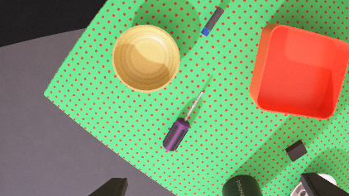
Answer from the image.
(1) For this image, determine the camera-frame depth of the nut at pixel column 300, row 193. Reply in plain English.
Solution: Measured from the camera, the nut at pixel column 300, row 193 is 44 centimetres away.
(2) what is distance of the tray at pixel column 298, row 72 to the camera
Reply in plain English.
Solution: The estimated depth of the tray at pixel column 298, row 72 from the camera is 37 centimetres.
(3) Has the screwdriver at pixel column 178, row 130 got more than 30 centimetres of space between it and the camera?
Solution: Yes.
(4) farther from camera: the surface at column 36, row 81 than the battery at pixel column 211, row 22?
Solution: Yes.
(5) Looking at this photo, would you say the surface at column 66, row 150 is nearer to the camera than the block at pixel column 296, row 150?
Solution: No.
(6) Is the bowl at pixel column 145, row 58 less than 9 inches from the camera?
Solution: No.
